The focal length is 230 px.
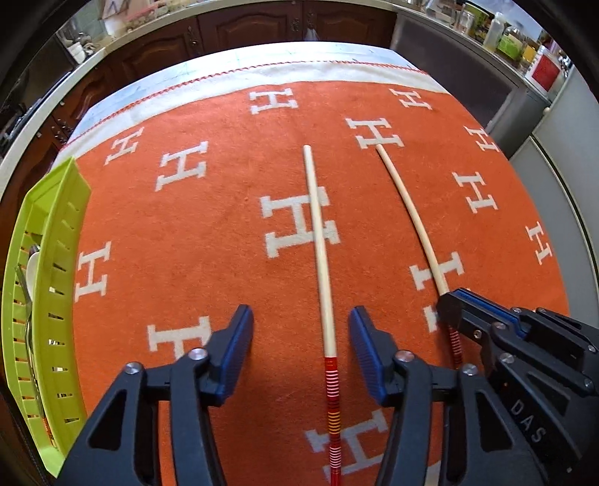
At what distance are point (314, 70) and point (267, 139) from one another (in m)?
0.16

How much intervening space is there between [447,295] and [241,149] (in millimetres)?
184

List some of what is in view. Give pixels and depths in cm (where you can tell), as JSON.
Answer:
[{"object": "white spoon", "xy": [32, 265]}, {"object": "lime green tray", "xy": [56, 283]}, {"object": "orange cloth", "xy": [210, 239], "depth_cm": 14.2}]

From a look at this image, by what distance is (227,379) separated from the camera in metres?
0.07

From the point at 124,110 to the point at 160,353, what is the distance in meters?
0.34

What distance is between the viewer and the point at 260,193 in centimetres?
15.5

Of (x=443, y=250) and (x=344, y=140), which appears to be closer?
(x=443, y=250)

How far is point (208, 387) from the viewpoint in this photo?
65 mm

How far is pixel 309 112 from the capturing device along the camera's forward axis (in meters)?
0.19

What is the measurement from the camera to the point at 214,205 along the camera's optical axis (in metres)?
0.15

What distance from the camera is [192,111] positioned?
197mm

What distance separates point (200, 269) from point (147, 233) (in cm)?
5.7

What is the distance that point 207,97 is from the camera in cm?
20.6

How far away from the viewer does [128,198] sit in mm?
155

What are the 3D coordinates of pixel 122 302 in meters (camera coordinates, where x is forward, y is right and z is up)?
(0.124, -0.124, -0.034)

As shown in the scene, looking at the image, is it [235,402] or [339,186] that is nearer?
[235,402]

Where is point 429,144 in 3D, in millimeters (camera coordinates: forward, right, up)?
(184, 132, 110)

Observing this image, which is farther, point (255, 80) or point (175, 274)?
point (255, 80)
